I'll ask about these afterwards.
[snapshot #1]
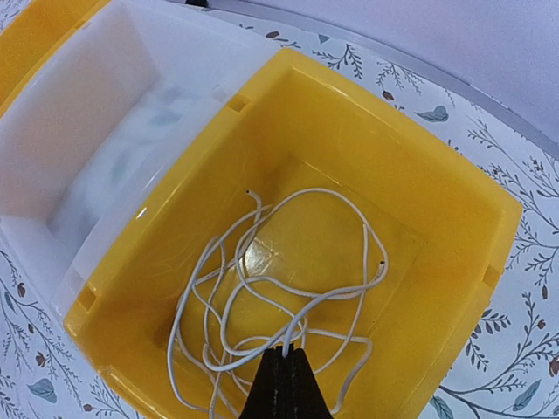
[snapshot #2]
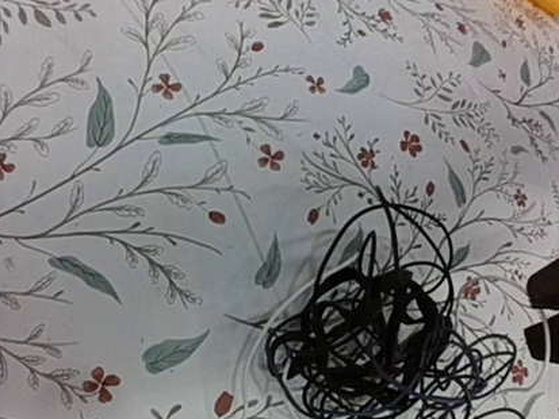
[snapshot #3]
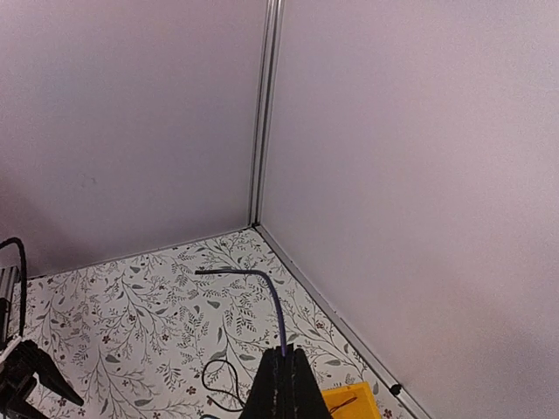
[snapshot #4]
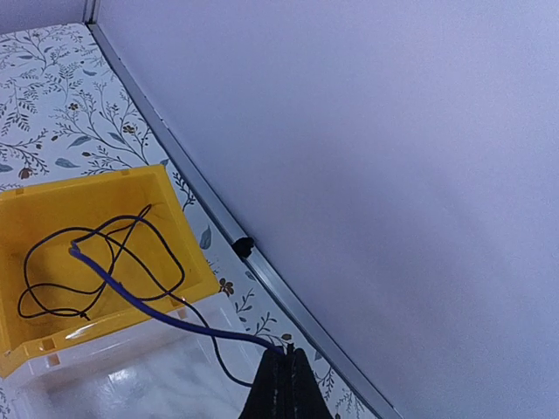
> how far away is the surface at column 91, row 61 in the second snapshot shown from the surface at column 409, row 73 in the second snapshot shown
19.2 centimetres
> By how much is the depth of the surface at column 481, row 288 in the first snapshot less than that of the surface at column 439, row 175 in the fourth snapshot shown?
10.8 centimetres
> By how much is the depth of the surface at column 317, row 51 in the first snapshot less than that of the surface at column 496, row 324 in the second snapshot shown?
5.9 centimetres
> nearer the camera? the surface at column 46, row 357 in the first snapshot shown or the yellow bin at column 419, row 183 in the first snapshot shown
the yellow bin at column 419, row 183 in the first snapshot shown
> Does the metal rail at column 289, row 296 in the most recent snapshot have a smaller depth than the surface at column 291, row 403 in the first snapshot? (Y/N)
N
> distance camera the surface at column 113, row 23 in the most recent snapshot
43.6 centimetres
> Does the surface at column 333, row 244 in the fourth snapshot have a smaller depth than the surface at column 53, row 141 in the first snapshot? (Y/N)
N
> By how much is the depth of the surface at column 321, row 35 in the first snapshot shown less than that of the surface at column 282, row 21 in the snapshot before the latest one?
39.9 centimetres
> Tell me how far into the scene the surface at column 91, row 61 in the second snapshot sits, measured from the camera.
20.3 centimetres
